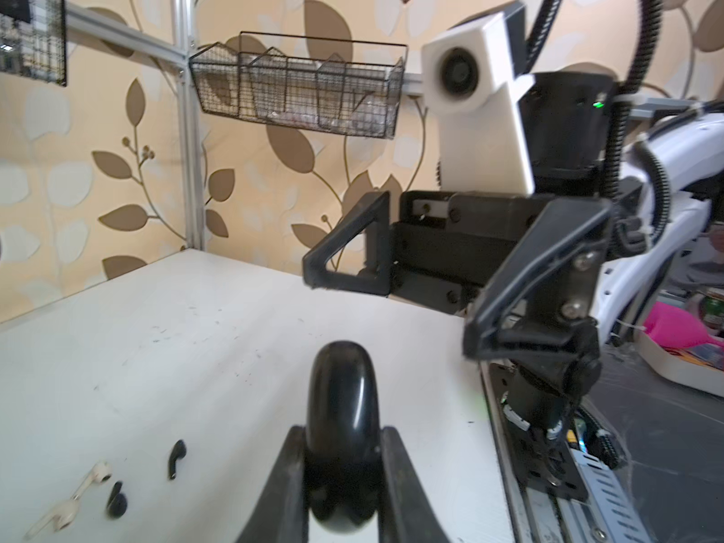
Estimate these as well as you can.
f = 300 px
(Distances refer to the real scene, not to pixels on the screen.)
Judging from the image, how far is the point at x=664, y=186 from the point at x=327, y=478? Around 378 mm.
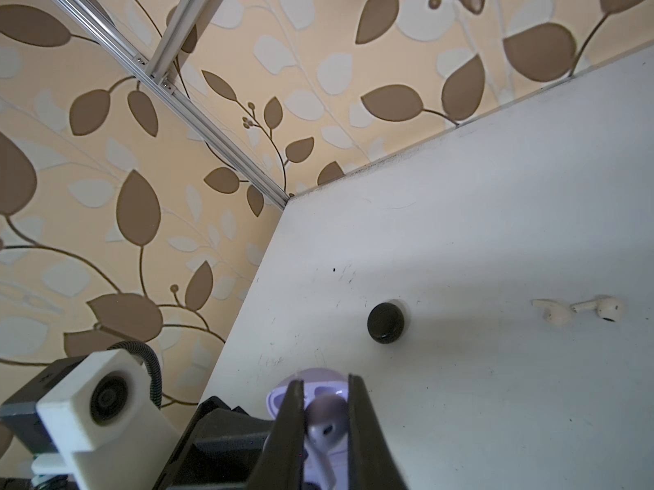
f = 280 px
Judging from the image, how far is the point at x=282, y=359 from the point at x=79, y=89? Around 633 mm.
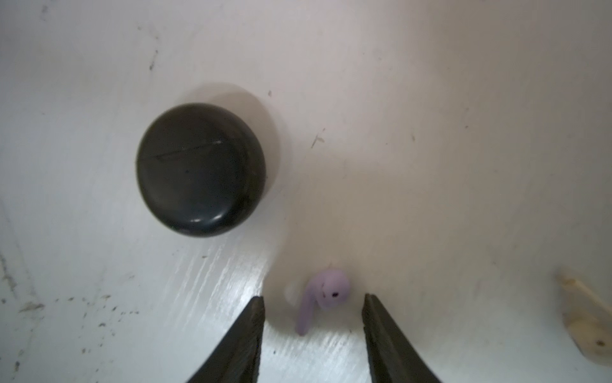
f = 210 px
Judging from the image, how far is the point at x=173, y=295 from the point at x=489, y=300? Around 145 mm.
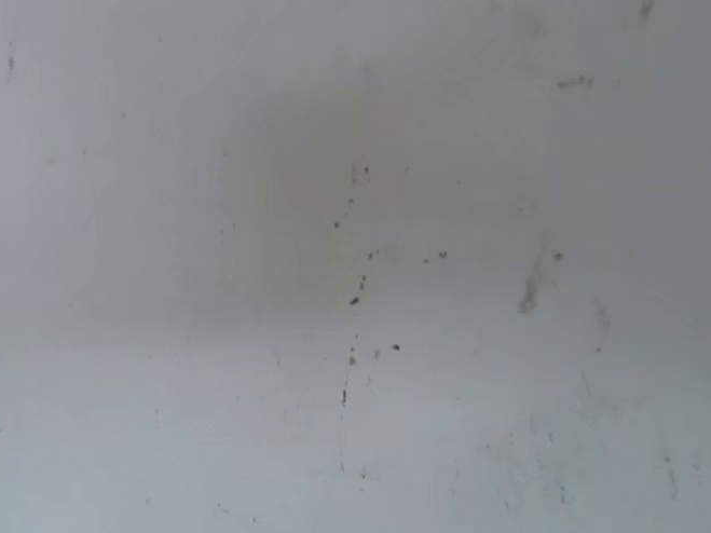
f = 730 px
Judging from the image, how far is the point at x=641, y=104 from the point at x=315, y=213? Around 92 mm.
